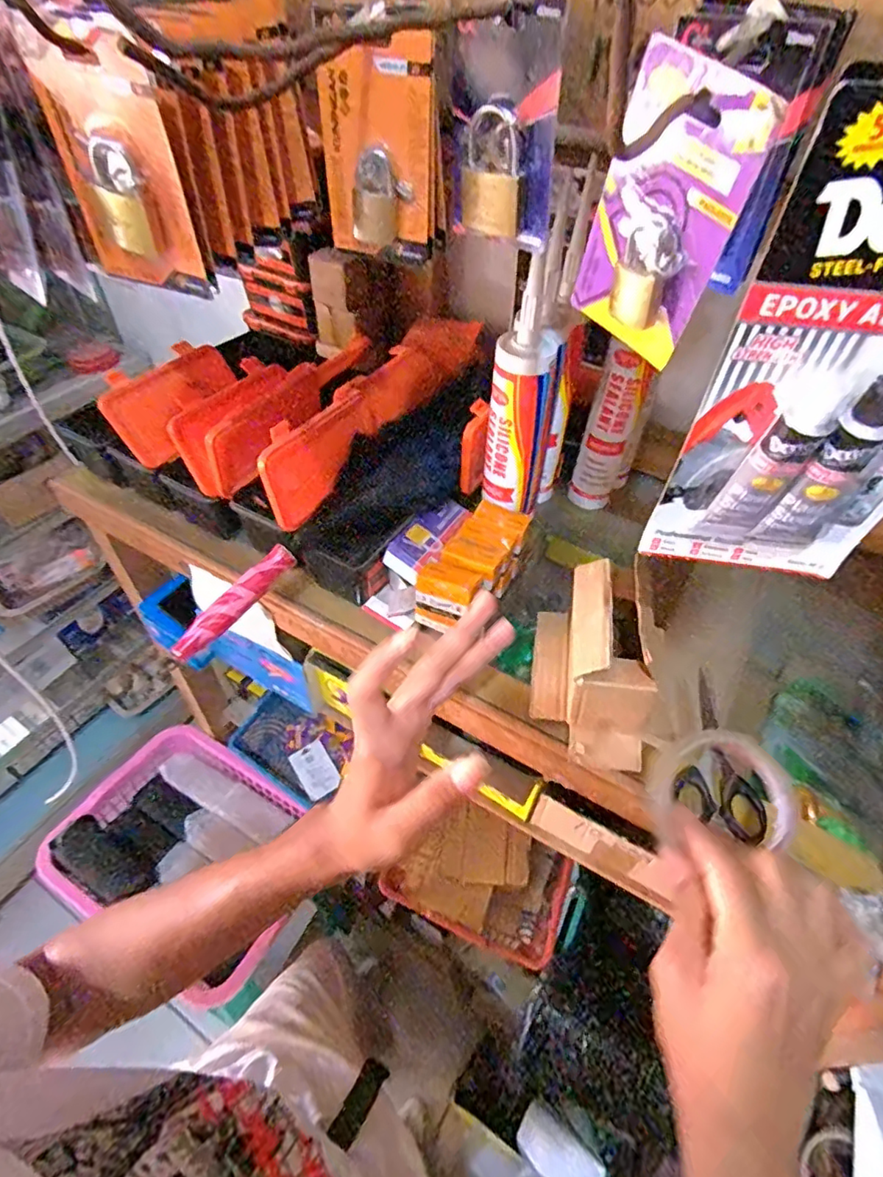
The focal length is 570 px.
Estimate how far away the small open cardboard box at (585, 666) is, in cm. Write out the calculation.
Edge pixels: (607, 559), (588, 766)
Physical size ≈ 16.4 cm
Size in the image = √((607 - 588)² + (766 - 559)²) = 208 px
Distance = focal length × physical size / size in the image = 570 × 16.4 / 208 = 44.9 cm
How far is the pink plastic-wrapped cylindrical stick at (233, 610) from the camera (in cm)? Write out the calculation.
Edge pixels: (173, 659), (290, 552)
Physical size ≈ 13.0 cm
Size in the image = √((290 - 173)² + (659 - 552)²) = 159 px
Distance = focal length × physical size / size in the image = 570 × 13.0 / 159 = 46.6 cm
